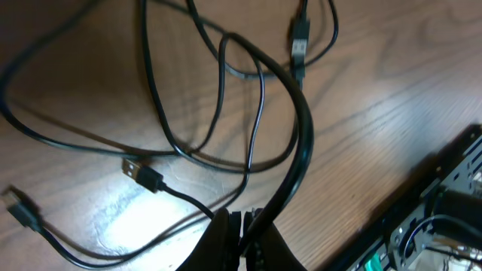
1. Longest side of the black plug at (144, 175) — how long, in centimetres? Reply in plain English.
The span of the black plug at (144, 175) along its longest direction is 3.5 cm.
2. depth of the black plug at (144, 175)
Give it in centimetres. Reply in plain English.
The black plug at (144, 175) appears at a camera distance of 17.7 cm.
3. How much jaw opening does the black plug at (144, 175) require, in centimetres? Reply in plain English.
To fit around the black plug at (144, 175), the fingers should spread 1.4 cm.
